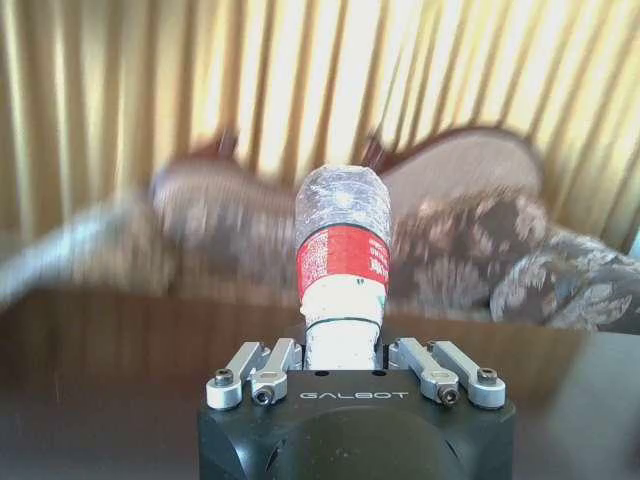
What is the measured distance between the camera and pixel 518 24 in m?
2.036

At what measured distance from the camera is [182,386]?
0.321m

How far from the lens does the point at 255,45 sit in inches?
74.71

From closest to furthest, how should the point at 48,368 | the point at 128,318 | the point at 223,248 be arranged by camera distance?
the point at 48,368, the point at 128,318, the point at 223,248

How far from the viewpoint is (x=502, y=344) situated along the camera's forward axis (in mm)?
464

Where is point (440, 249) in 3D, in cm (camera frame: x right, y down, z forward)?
(43.6, 1.6, 144.4)

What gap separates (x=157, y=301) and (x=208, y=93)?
1764mm

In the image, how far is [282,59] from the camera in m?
1.925

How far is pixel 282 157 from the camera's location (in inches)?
81.99

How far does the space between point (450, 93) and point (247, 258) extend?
1.500 m

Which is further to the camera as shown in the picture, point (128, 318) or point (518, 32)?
point (518, 32)

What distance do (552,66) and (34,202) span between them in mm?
2824

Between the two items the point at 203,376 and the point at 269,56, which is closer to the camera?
the point at 203,376

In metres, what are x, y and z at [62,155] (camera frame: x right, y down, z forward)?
(-1.287, -0.446, 1.944)

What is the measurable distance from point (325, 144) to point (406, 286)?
1018 mm

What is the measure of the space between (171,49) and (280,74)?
52.7 cm

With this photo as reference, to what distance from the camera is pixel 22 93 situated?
183.7 centimetres

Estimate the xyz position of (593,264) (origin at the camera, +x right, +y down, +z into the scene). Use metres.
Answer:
(0.885, 0.063, 1.273)

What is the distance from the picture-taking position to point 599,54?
7.011ft

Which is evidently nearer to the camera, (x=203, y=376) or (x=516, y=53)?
(x=203, y=376)

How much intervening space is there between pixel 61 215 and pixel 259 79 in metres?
1.251

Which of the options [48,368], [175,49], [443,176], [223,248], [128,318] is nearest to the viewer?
[48,368]

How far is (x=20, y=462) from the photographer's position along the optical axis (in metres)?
0.240
